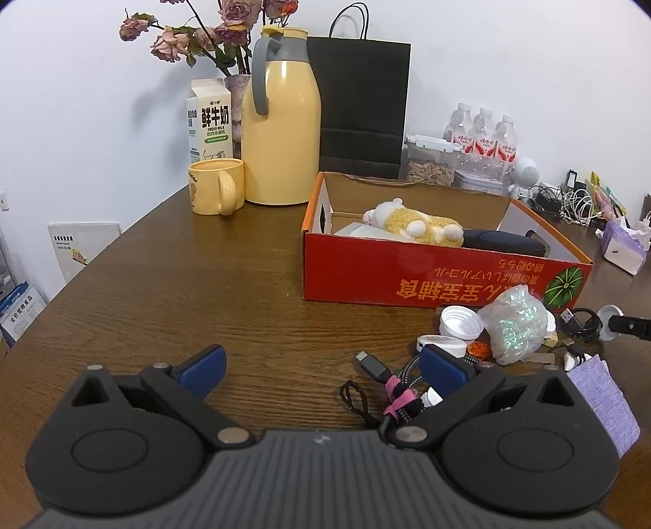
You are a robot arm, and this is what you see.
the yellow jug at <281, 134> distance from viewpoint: 0.446 metres
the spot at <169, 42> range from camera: 0.367 metres
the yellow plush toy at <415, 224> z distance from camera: 0.330 metres
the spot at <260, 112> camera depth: 0.414 metres
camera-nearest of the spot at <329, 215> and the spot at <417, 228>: the spot at <417, 228>
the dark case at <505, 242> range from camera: 0.298 metres
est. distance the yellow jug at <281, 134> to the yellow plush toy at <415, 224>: 0.264 metres
